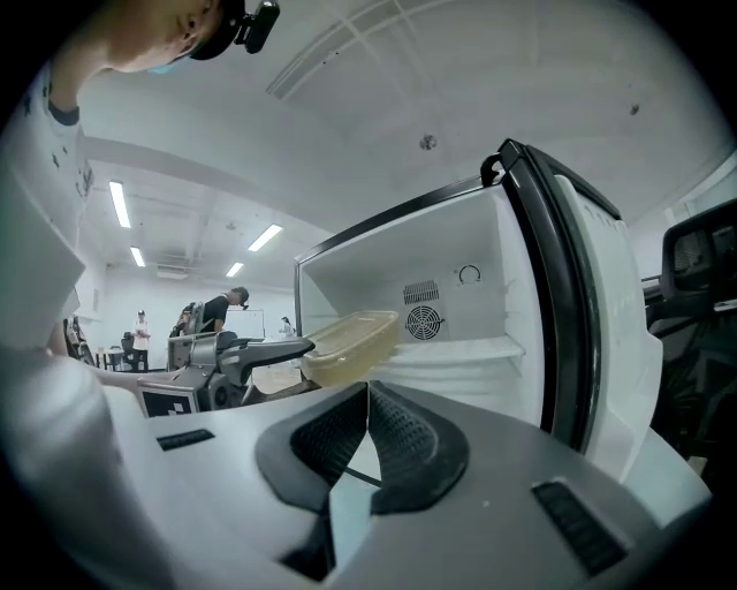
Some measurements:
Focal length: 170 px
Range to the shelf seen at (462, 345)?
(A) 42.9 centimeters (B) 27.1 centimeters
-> B
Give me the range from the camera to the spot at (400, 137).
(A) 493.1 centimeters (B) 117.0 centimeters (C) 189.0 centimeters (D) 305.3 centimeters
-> C
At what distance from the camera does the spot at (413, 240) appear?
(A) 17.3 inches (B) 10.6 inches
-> B
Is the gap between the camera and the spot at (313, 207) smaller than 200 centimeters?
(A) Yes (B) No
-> A
